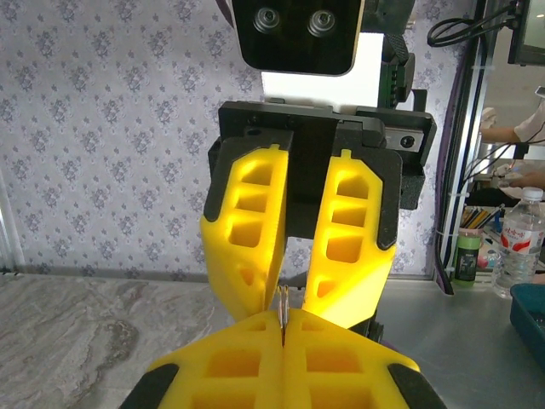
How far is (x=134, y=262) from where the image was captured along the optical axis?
2.672ft

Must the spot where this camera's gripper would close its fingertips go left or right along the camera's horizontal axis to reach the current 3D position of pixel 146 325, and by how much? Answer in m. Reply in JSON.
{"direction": "left", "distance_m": 0.234}

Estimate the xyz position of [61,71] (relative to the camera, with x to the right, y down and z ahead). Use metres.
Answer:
(-0.444, -0.277, 0.683)

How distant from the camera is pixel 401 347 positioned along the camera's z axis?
54.9 cm

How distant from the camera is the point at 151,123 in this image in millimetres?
707

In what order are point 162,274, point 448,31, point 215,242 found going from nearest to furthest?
point 215,242, point 448,31, point 162,274

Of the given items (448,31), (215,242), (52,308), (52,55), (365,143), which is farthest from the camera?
(52,55)

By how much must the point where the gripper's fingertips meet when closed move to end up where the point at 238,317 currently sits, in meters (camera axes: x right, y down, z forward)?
(-0.013, -0.001, 0.008)

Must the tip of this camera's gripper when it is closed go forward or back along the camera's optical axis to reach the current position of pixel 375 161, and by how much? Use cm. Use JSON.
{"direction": "forward", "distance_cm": 3.0}

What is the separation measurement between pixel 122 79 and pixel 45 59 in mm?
162

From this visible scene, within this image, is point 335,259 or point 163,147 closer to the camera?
point 335,259

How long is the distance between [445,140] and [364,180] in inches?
25.23

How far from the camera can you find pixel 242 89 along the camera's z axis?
673 mm

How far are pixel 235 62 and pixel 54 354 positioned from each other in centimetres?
59.9

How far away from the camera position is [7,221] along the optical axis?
31.05 inches

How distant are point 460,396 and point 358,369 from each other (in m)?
0.52

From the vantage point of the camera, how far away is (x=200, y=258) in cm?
79.9

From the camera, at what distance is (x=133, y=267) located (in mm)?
818

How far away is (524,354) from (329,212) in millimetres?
617

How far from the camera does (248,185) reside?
11.9 cm

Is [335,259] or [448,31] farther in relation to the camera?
[448,31]

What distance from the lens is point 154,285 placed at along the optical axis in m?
0.71

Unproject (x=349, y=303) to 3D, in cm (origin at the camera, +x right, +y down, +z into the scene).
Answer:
(2.2, 2.9, 10.0)

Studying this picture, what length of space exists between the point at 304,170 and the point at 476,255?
2.300ft

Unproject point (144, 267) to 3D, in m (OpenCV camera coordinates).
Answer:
(-0.324, 0.152, 0.816)

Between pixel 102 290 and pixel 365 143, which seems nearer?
pixel 365 143

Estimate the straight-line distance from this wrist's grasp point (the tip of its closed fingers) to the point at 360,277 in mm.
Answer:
28
